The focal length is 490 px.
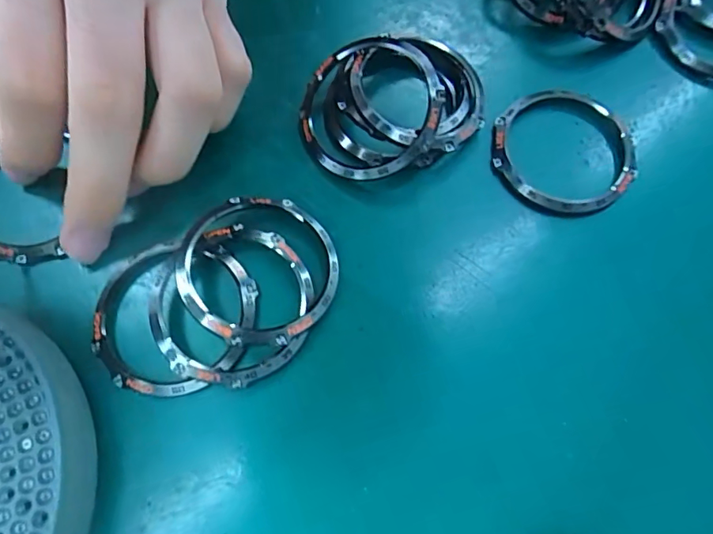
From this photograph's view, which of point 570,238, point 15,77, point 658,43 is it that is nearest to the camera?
point 15,77

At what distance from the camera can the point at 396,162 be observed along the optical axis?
0.153 m

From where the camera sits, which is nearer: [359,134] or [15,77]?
[15,77]

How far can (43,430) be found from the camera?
0.433ft

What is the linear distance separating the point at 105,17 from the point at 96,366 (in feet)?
0.315

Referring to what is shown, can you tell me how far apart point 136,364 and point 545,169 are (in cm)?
16.1

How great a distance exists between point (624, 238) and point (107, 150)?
27.6cm

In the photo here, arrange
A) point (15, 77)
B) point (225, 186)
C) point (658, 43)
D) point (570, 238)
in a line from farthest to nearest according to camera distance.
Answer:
1. point (570, 238)
2. point (658, 43)
3. point (225, 186)
4. point (15, 77)

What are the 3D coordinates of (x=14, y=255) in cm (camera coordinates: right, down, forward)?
(-10.6, -0.4, 15.2)

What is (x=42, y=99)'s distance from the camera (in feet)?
0.420

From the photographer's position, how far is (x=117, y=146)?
0.134 m

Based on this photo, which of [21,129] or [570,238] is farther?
[570,238]

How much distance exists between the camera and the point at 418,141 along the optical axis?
0.153 metres

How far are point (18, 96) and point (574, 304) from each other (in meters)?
0.340

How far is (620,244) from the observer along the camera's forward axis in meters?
0.293

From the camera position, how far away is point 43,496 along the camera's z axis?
127 millimetres

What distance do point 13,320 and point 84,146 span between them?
0.179ft

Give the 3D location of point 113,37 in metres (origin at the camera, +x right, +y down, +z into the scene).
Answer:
(-0.063, -0.060, 0.126)

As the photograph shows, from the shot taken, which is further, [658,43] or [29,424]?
[658,43]

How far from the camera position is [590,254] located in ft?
1.069

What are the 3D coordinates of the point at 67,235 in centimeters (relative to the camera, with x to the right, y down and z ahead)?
(-8.5, -0.9, 14.5)

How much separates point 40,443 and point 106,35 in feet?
0.356

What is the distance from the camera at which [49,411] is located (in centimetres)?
13.4
